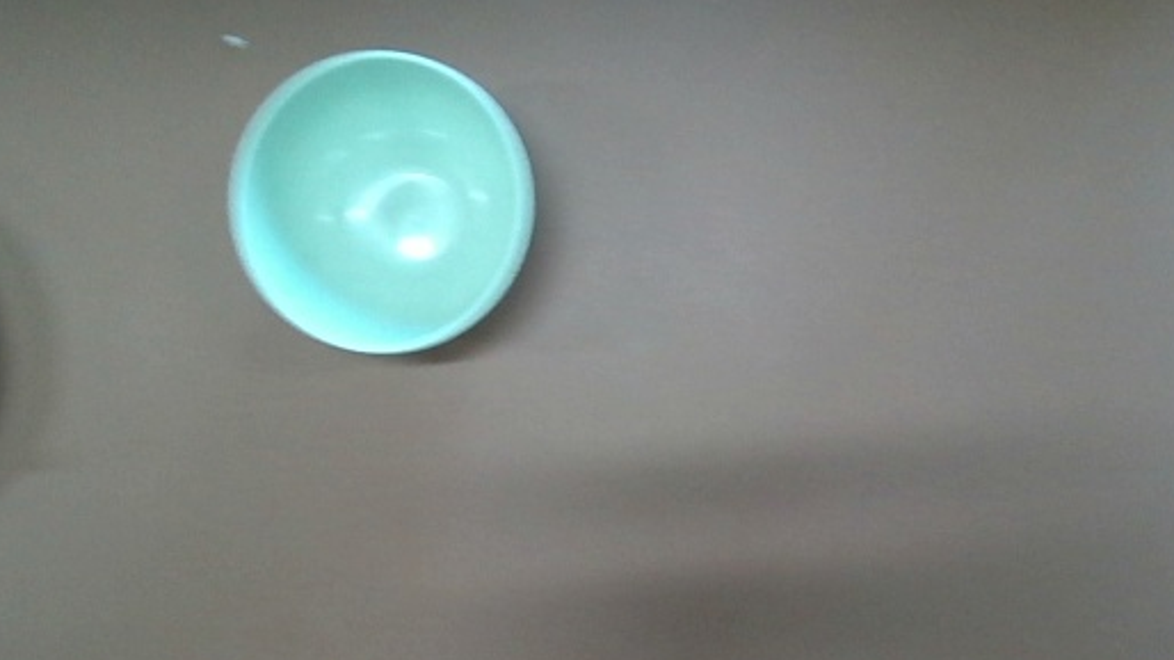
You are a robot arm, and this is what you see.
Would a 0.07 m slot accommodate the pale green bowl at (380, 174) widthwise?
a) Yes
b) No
b
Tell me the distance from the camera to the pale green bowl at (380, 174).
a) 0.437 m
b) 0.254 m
a
